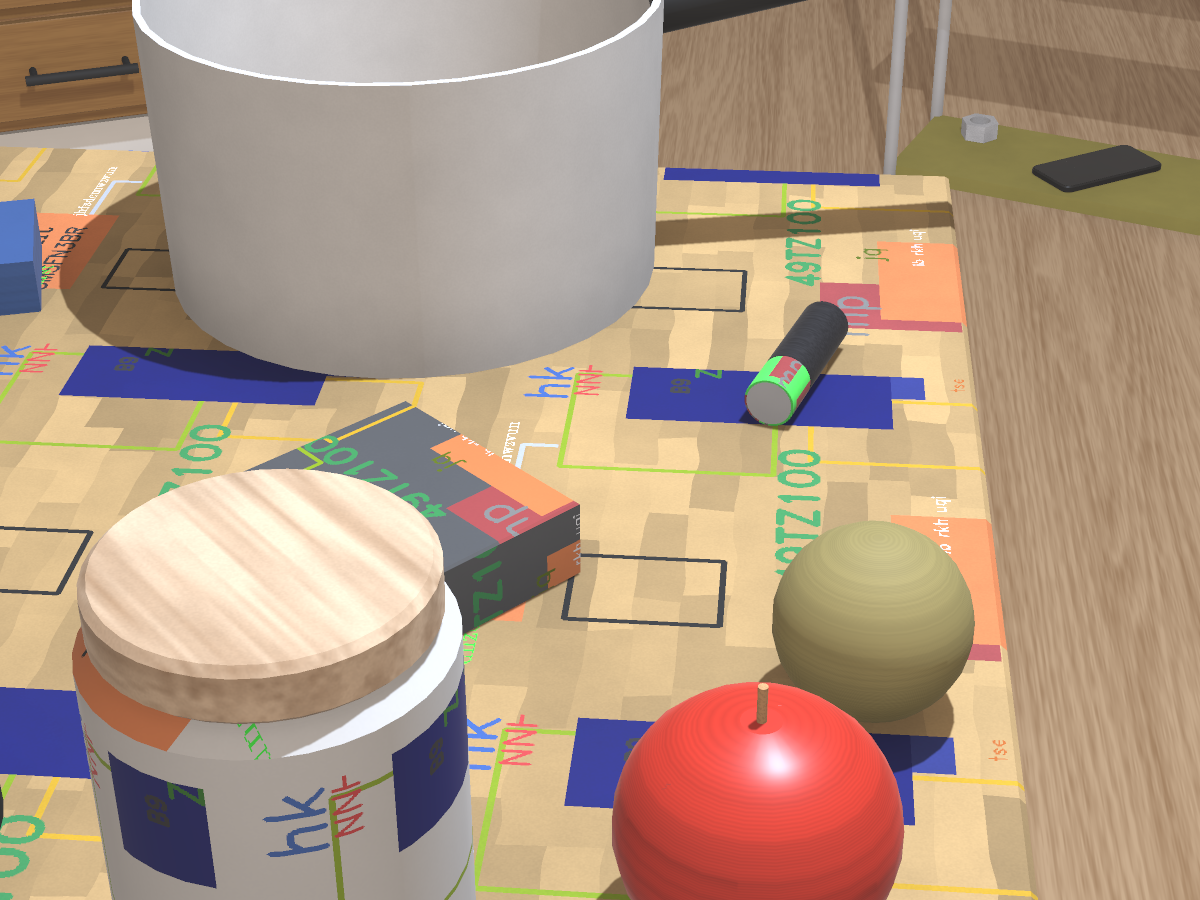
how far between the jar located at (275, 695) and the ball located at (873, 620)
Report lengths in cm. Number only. 19.8
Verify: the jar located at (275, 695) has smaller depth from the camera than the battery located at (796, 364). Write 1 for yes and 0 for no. 1
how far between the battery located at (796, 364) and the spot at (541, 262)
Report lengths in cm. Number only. 10.1
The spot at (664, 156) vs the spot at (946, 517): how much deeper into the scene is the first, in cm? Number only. 181.7
